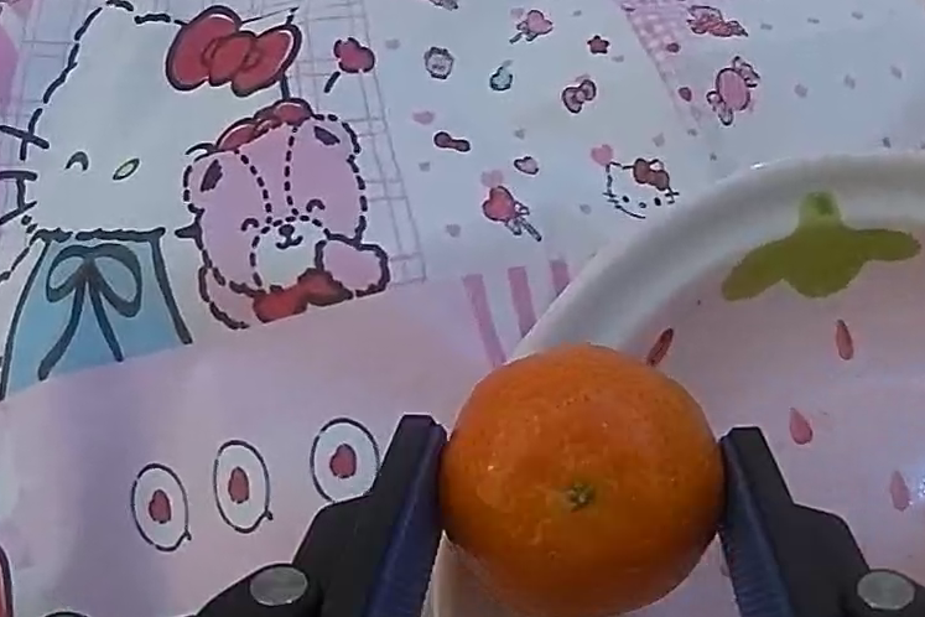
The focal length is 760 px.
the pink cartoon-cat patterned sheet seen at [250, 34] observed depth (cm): 19.9
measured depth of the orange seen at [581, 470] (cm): 9.8
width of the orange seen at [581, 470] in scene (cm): 4.0
